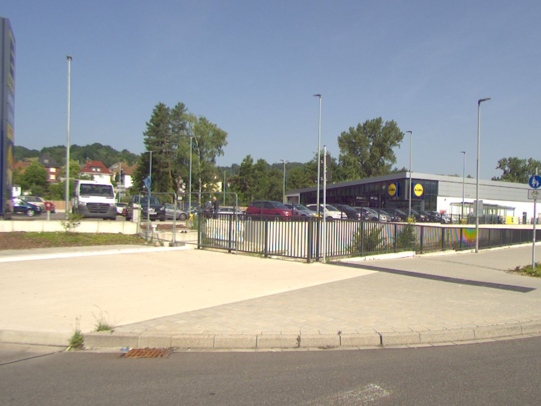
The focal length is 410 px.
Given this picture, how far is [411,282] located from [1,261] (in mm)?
10177

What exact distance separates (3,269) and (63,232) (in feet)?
26.0

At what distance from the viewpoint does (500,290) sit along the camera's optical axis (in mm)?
7835

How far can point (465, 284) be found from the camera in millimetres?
8461

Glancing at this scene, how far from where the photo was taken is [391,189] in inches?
2341

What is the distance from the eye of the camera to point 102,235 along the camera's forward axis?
58.5ft

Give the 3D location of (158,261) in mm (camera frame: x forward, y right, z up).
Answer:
(11560, -3050, -1537)

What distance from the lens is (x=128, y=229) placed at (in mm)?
18806

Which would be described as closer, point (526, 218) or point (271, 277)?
point (271, 277)

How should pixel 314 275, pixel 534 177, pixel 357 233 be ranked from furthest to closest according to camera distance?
pixel 357 233, pixel 534 177, pixel 314 275

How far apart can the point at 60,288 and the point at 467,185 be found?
213ft

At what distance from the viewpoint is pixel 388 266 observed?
11.4m

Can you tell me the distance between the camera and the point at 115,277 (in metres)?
8.96

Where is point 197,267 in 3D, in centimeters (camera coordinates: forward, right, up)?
(1043, -179, -156)

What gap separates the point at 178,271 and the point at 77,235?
29.9 ft

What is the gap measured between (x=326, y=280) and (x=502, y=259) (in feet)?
39.4

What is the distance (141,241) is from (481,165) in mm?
17431

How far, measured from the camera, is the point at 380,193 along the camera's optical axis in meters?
62.2

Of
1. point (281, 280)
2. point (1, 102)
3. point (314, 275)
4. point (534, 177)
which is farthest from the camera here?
point (1, 102)

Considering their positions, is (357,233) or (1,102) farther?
(357,233)

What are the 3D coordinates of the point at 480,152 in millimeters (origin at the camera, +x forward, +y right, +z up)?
(21636, 11335, 2618)

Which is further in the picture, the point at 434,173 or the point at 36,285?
the point at 434,173

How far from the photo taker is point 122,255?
12.8 metres
